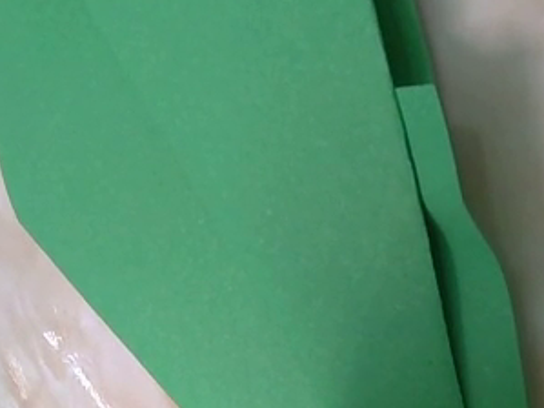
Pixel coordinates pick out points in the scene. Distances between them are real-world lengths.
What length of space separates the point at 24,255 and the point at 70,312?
0.017m

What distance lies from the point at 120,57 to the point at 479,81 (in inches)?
2.26

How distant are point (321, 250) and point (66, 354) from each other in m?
0.075

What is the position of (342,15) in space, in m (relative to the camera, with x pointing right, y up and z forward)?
(0.008, 0.021, 0.079)

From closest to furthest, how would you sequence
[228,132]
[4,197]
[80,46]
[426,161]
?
[426,161] → [228,132] → [80,46] → [4,197]

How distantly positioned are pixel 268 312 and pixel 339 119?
30 millimetres

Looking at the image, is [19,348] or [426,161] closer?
[426,161]

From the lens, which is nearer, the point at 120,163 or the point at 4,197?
the point at 120,163

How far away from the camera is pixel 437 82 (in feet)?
0.247

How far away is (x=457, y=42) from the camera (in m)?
0.073

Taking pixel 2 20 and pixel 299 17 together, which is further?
pixel 2 20

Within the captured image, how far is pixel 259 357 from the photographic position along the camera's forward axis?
0.100 metres

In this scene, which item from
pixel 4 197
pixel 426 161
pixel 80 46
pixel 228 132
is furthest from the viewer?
pixel 4 197

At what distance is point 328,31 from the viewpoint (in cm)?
8.1

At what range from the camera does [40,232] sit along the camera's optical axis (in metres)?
0.137

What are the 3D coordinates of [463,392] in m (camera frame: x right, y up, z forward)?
(0.021, -0.021, 0.077)

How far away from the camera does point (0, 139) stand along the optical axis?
0.459 feet

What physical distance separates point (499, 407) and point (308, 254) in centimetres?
3.0

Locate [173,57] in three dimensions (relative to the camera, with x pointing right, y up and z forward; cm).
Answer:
(-1.3, 2.0, 10.0)

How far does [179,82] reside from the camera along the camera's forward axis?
0.101 m

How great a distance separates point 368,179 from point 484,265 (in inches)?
0.65

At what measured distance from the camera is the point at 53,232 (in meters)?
0.133

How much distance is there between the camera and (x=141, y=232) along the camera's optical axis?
0.375 feet
